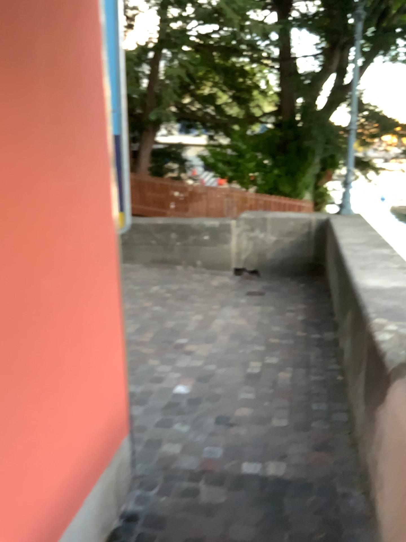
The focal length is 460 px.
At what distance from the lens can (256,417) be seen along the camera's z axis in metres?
2.55

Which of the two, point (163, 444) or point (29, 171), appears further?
point (163, 444)

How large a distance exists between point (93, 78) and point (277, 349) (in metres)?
2.54

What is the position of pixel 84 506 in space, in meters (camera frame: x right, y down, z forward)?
(-0.41, 0.83, 1.57)

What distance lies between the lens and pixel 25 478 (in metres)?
1.21

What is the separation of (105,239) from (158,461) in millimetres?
1152

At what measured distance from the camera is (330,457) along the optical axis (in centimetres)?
219

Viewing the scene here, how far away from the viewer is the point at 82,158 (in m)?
1.47

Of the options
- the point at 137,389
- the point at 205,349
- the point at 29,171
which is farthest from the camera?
the point at 205,349

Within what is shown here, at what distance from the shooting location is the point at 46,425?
4.26 feet

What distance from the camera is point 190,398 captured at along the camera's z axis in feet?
9.09

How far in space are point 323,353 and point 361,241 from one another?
3.88 feet

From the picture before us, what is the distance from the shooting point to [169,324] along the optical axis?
4.07m

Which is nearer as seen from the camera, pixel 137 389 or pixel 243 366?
pixel 137 389

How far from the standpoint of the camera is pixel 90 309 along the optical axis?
1579mm

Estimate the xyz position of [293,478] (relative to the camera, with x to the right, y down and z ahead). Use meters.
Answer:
(0.41, 0.96, 2.05)

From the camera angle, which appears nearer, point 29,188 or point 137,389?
point 29,188

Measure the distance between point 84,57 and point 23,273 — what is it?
737mm

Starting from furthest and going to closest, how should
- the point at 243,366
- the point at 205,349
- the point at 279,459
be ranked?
the point at 205,349 → the point at 243,366 → the point at 279,459

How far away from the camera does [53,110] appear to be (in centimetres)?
128

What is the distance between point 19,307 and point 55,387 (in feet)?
1.06

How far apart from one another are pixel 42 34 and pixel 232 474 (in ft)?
6.18

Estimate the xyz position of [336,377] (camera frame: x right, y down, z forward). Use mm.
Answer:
(879, 732, 2988)
